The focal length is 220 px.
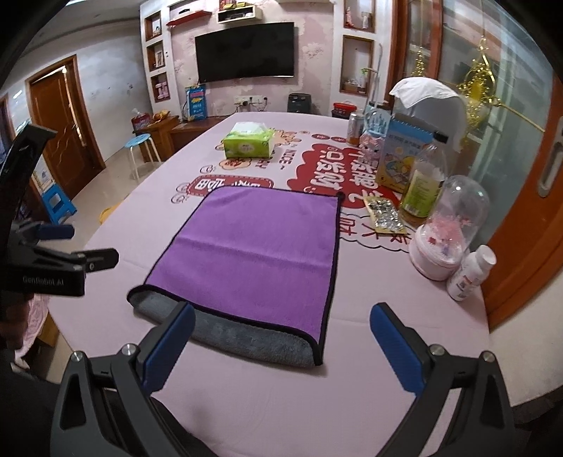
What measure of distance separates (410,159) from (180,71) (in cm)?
278.3

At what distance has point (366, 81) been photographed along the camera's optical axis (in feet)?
5.037

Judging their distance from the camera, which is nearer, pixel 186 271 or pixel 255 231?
pixel 186 271

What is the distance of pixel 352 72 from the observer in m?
1.531

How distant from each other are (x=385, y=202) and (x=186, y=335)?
46.8cm

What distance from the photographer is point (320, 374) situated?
22.7cm

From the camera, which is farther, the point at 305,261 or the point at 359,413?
the point at 305,261

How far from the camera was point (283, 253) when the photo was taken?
34.9cm

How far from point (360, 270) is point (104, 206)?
2.531 m

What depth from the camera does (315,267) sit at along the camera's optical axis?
1.089 feet

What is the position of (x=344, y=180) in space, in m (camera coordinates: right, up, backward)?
(0.154, 0.154, -0.511)

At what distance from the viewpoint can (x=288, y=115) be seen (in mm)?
908

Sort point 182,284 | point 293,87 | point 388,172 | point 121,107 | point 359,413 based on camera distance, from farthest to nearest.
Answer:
point 121,107 → point 293,87 → point 388,172 → point 182,284 → point 359,413

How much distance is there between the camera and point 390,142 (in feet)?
1.353

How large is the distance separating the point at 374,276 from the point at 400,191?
0.284 metres

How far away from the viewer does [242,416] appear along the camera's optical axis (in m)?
0.189

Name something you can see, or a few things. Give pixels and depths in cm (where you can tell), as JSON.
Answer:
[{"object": "towel", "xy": [253, 253], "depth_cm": 34.9}, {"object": "small white bottle", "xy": [470, 272]}, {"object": "foil pack", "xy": [384, 214], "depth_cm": 41.1}, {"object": "glass dome", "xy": [443, 236]}]

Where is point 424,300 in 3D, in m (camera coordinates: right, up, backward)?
(0.232, -0.096, -0.289)
